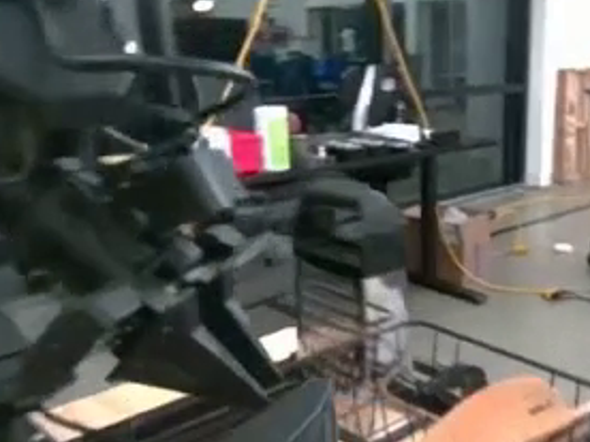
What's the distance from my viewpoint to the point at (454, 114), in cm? Estimated at 523.0 centimeters.
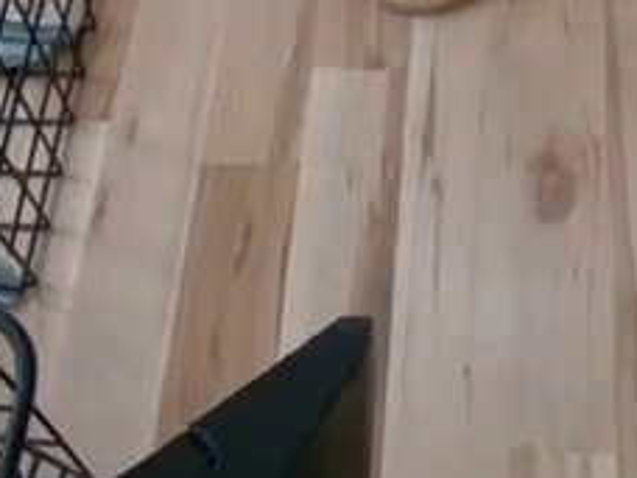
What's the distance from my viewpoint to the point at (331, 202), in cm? Estimated at 39.3 centimeters.
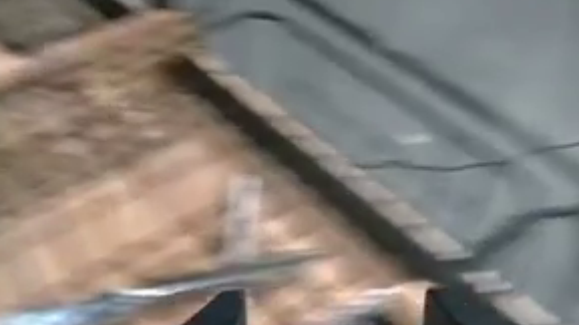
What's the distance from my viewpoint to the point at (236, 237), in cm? Estimated at 43.9 centimeters.
